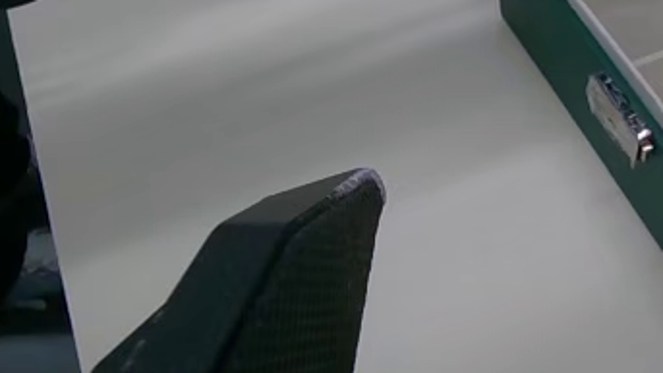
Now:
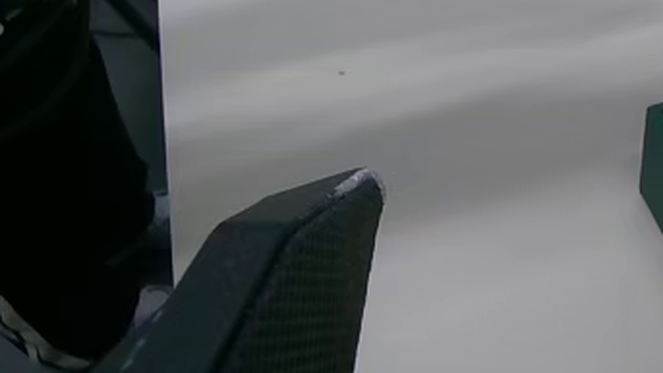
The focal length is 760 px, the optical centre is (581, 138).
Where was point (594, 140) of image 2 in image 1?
out of view
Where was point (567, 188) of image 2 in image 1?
[431, 18]
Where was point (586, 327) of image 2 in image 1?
[457, 135]
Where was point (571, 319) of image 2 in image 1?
[442, 130]
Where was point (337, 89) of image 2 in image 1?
out of view
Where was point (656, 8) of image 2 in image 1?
out of view
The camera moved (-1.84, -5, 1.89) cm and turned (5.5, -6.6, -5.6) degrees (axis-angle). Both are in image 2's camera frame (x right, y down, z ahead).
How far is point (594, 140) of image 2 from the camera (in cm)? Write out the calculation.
In image 1: out of view, so can't triangulate
Depth by eye ≈ 37.1 cm
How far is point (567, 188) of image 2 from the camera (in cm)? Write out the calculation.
In image 1: (431, 18)
Lens distortion: small
Corrected for the turn = (431, 18) rotated by (-5.5, 6.6, 5.6) degrees = (530, 84)
Shift in y = 84 − 188 = -104 px
Pixels from centre = 84 − 138 = -54 px
Depth = (focal length × move down − pixels from centre × move ahead) ÷ shift = (760 × (-5) − (-54) × 1.89) ÷ (-104) = (-3800 − (-102.06)) ÷ (-104) = -3697.94 ÷ (-104) = 35.6 cm
